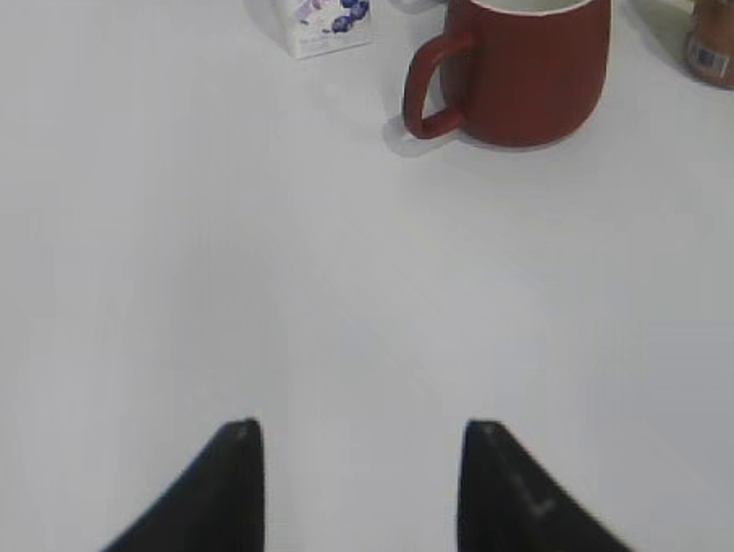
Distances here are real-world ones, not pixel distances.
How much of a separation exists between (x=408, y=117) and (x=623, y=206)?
4.57 inches

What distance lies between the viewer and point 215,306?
372 millimetres

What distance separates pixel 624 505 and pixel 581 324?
0.274 feet

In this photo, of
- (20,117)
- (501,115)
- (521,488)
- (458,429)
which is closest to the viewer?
(521,488)

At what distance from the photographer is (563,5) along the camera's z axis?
0.43m

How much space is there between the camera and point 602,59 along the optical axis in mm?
415

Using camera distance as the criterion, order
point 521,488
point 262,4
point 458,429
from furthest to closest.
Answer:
point 262,4
point 458,429
point 521,488

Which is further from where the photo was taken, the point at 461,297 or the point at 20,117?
the point at 20,117

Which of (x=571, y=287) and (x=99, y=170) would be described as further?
(x=99, y=170)

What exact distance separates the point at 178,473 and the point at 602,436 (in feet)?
0.55

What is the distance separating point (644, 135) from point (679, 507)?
0.697ft

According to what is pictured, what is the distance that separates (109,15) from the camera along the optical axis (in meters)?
0.55

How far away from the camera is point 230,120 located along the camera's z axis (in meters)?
0.47

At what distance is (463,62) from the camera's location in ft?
1.34

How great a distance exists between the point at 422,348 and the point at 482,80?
0.15 meters

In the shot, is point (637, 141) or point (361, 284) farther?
point (637, 141)

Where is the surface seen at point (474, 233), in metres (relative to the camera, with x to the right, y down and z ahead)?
(0.053, -0.021, 0.393)

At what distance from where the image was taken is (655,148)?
1.396ft

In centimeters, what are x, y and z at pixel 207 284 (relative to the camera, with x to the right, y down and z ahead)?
(-7.7, 0.4, 38.2)

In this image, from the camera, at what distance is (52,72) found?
51.0 cm

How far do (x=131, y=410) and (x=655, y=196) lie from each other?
269mm

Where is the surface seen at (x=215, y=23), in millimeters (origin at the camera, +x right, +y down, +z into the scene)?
(-103, -172, 537)

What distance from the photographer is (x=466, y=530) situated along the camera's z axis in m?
0.11
